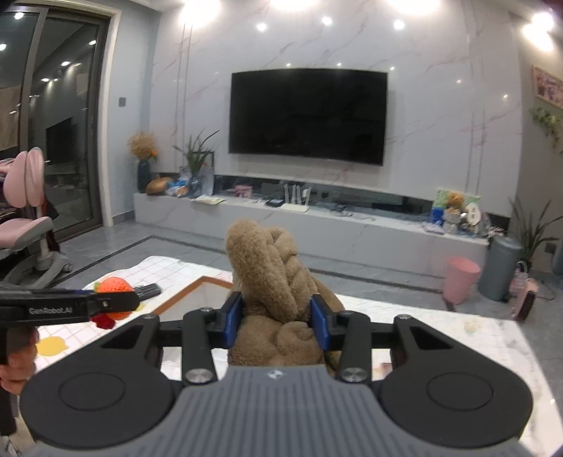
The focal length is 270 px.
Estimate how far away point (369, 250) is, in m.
1.67
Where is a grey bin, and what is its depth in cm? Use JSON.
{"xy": [500, 267], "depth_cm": 119.5}
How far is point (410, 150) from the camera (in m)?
1.60
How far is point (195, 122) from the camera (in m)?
2.08
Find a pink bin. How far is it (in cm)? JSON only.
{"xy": [461, 280], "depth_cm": 118.9}
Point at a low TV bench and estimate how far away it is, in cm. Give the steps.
Position in the image: (317, 225)
Edge pixels: (304, 254), (312, 209)
Size in pixels = sqrt((312 - 304)^2 + (254 - 209)^2) = 46 px
Physical size: about 31.6 cm
Distance = focal length * physical size / size in pixels = 270 * 31.6 / 46 = 185.5 cm
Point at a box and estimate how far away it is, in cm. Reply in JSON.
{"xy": [201, 299], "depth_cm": 50.1}
